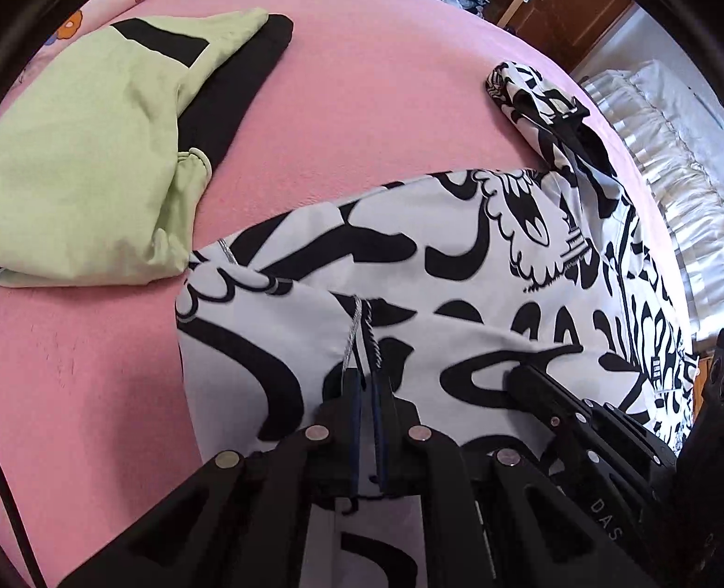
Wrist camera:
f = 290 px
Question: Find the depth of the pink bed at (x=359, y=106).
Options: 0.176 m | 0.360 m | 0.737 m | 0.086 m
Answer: 0.176 m

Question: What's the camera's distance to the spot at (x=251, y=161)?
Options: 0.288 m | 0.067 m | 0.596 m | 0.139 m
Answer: 0.139 m

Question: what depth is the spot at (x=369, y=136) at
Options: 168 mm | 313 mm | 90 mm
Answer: 168 mm

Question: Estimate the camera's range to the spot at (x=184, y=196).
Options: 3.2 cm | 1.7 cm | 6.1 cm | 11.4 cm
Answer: 11.4 cm

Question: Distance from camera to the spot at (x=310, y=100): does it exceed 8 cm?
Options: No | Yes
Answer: Yes

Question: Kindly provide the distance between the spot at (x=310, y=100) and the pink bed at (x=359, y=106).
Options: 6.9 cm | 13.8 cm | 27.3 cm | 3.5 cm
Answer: 3.5 cm

